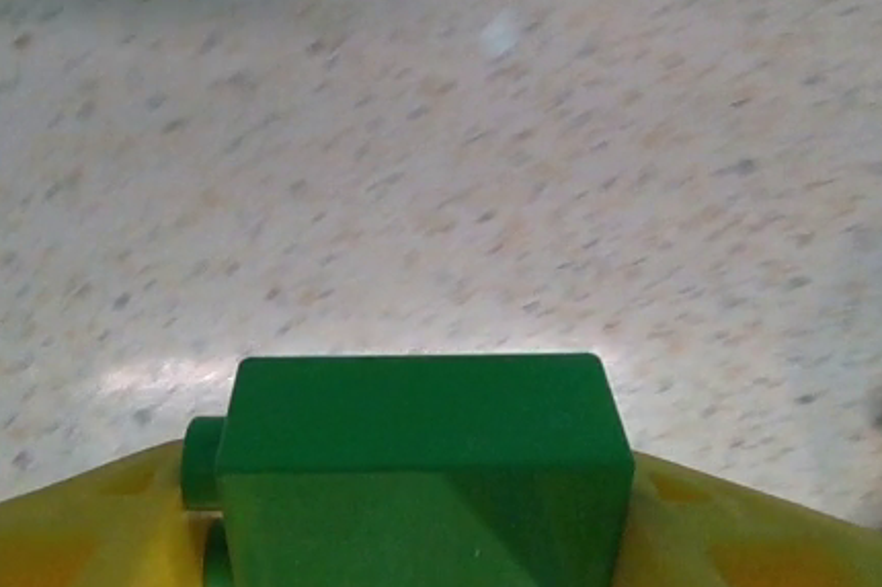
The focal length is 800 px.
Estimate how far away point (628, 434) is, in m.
0.212
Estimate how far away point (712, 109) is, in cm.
19.0
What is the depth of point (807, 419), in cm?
22.4
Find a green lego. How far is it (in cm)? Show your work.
Pixel: (425, 507)
Edges: (222, 512), (626, 508)
Size in pixels = sqrt((626 - 222)^2 + (512 - 508)^2) = 404 px
Real size: about 3.8 cm
Depth = focal length * real size / size in pixels = 800 * 3.8 / 404 = 7.5 cm
